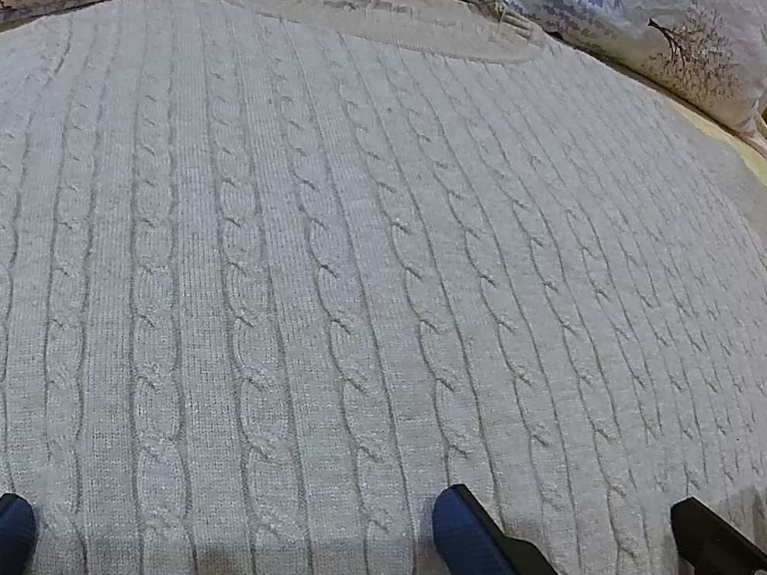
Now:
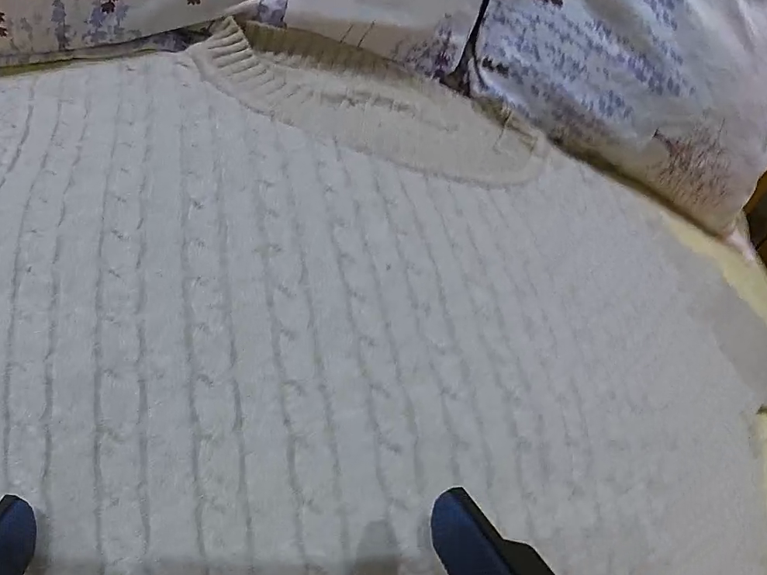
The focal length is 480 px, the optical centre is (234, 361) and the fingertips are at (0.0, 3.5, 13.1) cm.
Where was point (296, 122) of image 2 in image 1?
[302, 21]
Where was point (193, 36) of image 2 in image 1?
out of view
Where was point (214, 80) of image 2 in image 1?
out of view
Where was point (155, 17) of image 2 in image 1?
out of view
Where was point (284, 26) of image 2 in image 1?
out of view
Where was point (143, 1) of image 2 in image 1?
out of view
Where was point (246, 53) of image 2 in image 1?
out of view
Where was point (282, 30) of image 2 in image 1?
out of view
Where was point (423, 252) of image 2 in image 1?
[423, 105]
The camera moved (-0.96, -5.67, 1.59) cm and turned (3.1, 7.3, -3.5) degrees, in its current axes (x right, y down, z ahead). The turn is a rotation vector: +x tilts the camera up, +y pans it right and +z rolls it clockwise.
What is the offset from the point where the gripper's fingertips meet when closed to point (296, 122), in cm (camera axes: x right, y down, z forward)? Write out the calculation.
Match in image 1: (302, 21)
Lens distortion: too large to triangulate
Depth ≈ 20.9 cm
Right of the camera ≈ 3.0 cm
Down from the camera ≈ -11.4 cm
From the fingertips = (right, down, depth) - fingertips = (3.0, -11.4, 20.9) - (0.0, 3.5, 13.1) = (3.0, -14.9, 7.8) cm
Is that point where the fingertips would close? no
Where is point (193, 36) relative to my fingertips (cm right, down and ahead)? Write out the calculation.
Match in image 1: out of view, so can't triangulate
Depth ≈ 23.0 cm
Right of the camera ≈ -2.4 cm
Down from the camera ≈ -18.7 cm
From the fingertips = (right, down, depth) - fingertips = (-2.4, -18.7, 23.0) - (0.0, 3.5, 13.1) = (-2.4, -22.2, 9.9) cm
Is that point where the fingertips would close? no
